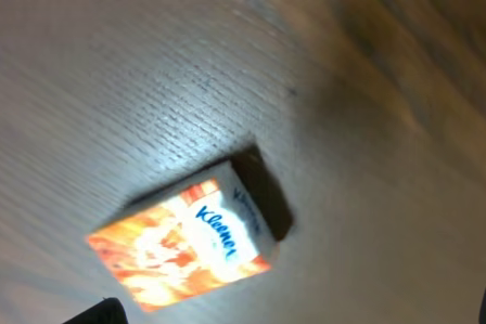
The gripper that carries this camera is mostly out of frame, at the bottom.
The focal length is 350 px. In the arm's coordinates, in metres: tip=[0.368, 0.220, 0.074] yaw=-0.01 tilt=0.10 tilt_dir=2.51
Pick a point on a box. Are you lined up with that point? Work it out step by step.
Box: pixel (192, 244)
Spot straight below the gripper: (309, 203)
Gap right in the picture ≈ -0.051 m
Gap up in the picture ≈ -0.011 m
Picture right, in the arm's axes = (cos(yaw), sin(yaw)) = (cos(-0.01), sin(-0.01)) = (1.000, -0.010)
Picture up, in the arm's axes = (-sin(yaw), cos(yaw)) = (0.010, 1.000)
Move = gap right · picture right + gap up · picture up = -0.051 · (1.000, -0.010) + (-0.011) · (0.010, 1.000) = (-0.051, -0.010) m
Goal = tip + move = (0.368, 0.220) + (-0.051, -0.010) = (0.317, 0.210) m
Distance to move = √((-0.051)² + (-0.010)²) = 0.052 m
Lined up (within 0.02 m)? 0.052 ≥ 0.02, so no
